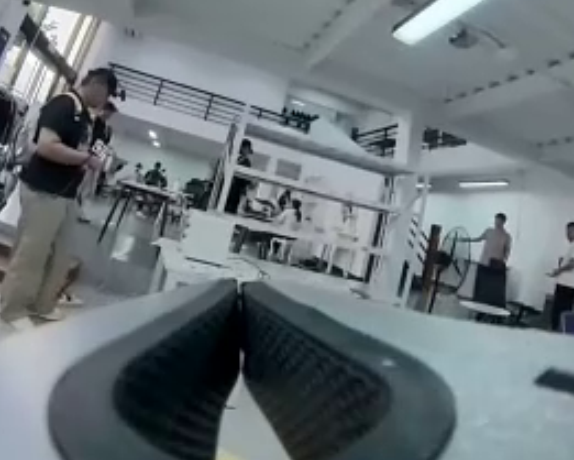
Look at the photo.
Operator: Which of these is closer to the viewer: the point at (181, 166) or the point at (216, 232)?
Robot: the point at (216, 232)
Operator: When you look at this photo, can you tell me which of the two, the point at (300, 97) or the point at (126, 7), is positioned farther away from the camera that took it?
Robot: the point at (300, 97)
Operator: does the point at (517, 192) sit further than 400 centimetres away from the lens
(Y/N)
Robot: Y
